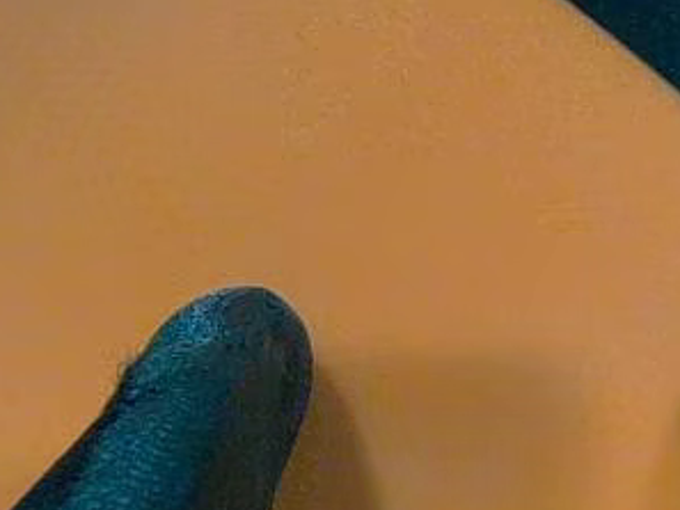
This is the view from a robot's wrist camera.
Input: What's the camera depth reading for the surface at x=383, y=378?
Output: About 0.111 m from the camera.
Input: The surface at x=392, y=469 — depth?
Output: 0.106 m from the camera.
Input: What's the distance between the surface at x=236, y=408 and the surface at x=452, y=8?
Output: Roughly 0.072 m in a straight line.
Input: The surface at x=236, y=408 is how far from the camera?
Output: About 0.079 m from the camera.
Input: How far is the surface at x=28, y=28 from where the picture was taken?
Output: Roughly 0.137 m.
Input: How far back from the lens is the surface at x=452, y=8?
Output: Around 0.129 m.
